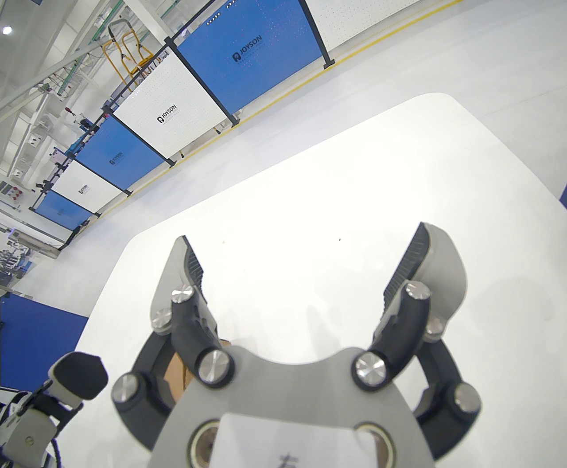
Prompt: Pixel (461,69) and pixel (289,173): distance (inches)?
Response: 69.1

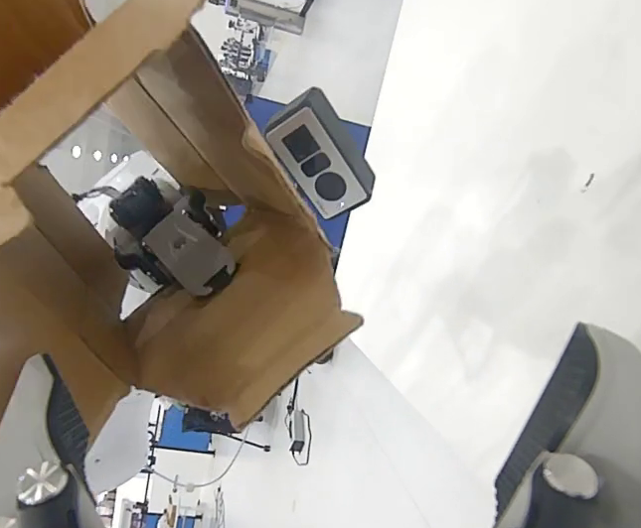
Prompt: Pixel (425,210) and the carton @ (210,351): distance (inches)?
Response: 15.6

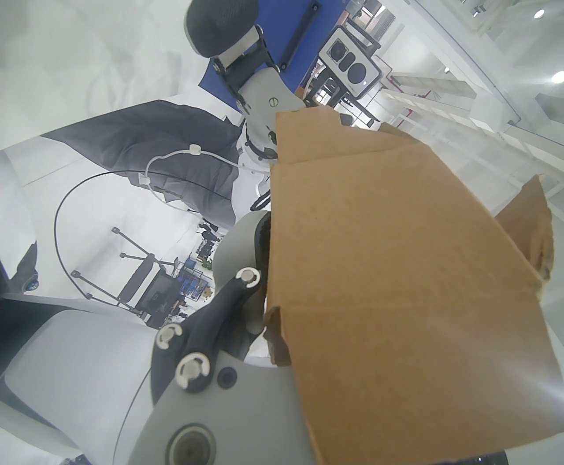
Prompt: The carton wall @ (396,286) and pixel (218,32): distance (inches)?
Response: 7.8

